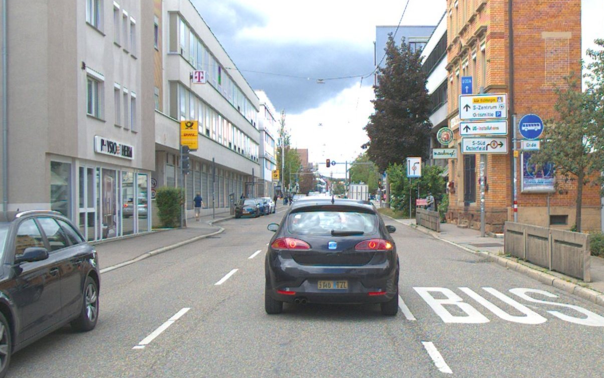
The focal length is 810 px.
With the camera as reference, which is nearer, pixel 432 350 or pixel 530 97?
pixel 432 350

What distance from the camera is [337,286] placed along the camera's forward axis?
9.65 meters

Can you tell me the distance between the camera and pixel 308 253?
32.0 ft

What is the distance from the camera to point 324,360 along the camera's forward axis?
7593 millimetres

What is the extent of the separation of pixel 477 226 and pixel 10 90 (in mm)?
18833

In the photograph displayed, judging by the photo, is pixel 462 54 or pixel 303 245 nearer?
pixel 303 245

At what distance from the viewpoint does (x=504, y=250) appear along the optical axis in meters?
22.6

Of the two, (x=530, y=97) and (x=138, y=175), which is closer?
(x=530, y=97)

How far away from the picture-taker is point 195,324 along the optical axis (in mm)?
10100

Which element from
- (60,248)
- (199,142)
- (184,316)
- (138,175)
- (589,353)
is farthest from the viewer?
(199,142)

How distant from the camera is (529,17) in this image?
30.0 metres

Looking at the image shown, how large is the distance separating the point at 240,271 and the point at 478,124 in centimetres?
1504

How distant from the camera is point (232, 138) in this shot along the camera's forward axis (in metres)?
75.8

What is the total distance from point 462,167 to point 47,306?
103 ft

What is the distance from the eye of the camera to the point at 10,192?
73.0ft

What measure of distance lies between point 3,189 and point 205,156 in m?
36.2

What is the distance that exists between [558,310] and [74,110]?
17170 millimetres

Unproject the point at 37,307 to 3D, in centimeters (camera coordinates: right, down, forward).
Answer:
(-259, 111, 815)

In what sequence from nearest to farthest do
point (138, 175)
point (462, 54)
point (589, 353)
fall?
point (589, 353) < point (138, 175) < point (462, 54)

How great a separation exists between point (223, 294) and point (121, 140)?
1767 cm

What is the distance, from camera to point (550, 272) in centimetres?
1525

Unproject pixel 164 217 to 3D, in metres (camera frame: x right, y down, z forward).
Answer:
(-6.29, 1.24, 37.74)

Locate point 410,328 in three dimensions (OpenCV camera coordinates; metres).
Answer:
(1.28, 1.58, 9.52)
